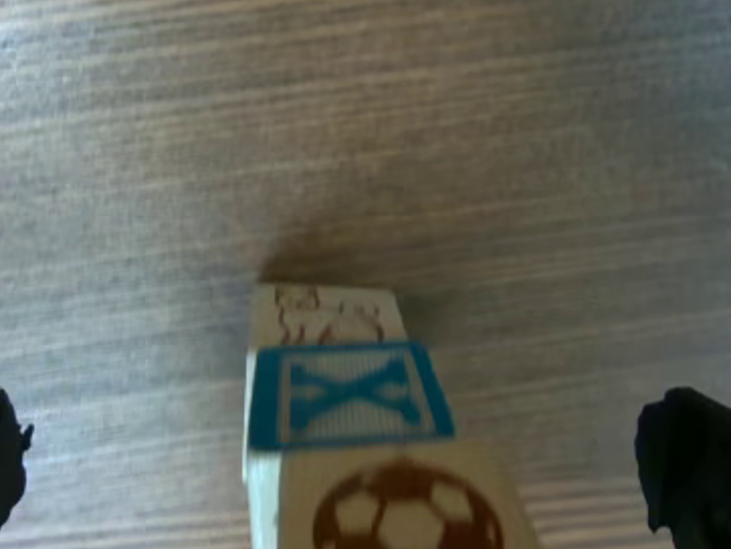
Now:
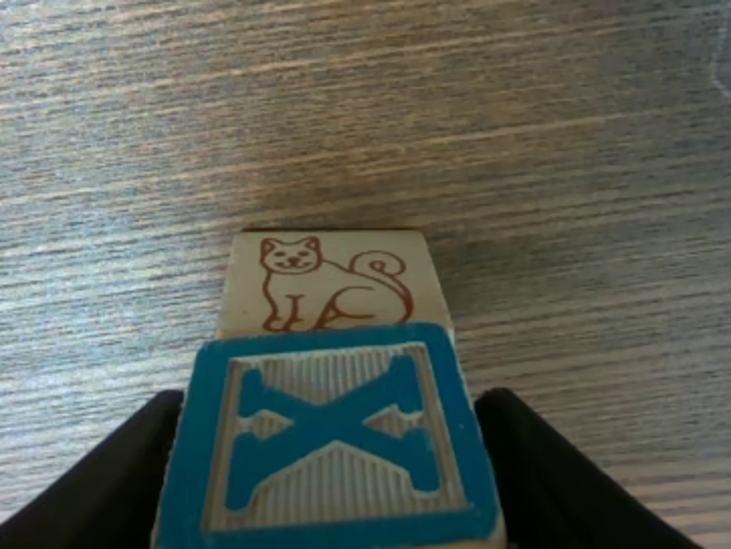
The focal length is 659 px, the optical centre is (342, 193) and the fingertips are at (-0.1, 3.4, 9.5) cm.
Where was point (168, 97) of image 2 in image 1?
[192, 190]
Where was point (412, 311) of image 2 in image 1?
[383, 339]
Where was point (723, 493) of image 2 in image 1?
[624, 508]
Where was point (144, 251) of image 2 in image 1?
[168, 302]
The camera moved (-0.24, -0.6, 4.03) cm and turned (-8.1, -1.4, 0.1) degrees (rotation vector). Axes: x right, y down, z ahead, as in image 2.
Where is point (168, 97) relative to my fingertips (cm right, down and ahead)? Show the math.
Same point in image 1: (192, 190)
Lens distortion: small
Without the rotation = (192, 190) rotated by (8.1, 1.4, -0.1) degrees = (207, 97)
Shift in x = 207 - 168 = 39 px
Pixels from centre = 207 - 342 = -135 px
Depth = (focal length * move right - pixels from centre * move ahead) / shift = (659 * (-0.24) - (-135) * 4.03) / 39 = (-158.16 - (-544.05)) / 39 = 385.89 / 39 = 9.9 cm
Right of the camera = (x - centre x) * depth / focal length = (168 - 342) * 9.9 / 659 = -2.6 cm
Down from the camera = (y - centre y) * depth / focal length = (97 - 193) * 9.9 / 659 = -1.4 cm
From the fingertips = (right, down, depth) - fingertips = (-2.6, -1.4, 9.9) - (-0.1, 3.4, 9.5) = (-2.5, -4.8, 0.4) cm
Is that point where the fingertips would close? no
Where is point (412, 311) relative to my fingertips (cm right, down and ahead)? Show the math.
Same point in image 1: (383, 339)
Lens distortion: small
Without the rotation = (383, 339) rotated by (8.1, 1.4, -0.1) degrees = (398, 244)
Shift in y = 244 - 311 = -67 px
Pixels from centre = 244 - 193 = 51 px
Depth = (focal length * move down - pixels from centre * move ahead) / shift = (659 * (-0.6) - 51 * 4.03) / (-67) = (-395.4 - 205.53) / (-67) = -600.93 / (-67) = 9.0 cm
Right of the camera = (x - centre x) * depth / focal length = (412 - 342) * 9.0 / 659 = 1.0 cm
Down from the camera = (y - centre y) * depth / focal length = (311 - 193) * 9.0 / 659 = 1.6 cm
From the fingertips = (right, down, depth) - fingertips = (1.0, 1.6, 9.0) - (-0.1, 3.4, 9.5) = (1.1, -1.8, -0.5) cm
Is that point where the fingertips would close? no
